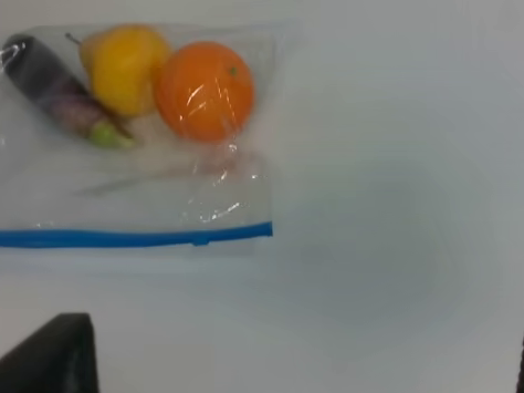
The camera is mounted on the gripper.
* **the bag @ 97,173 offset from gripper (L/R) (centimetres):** left 14.8
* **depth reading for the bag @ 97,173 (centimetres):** 52.2
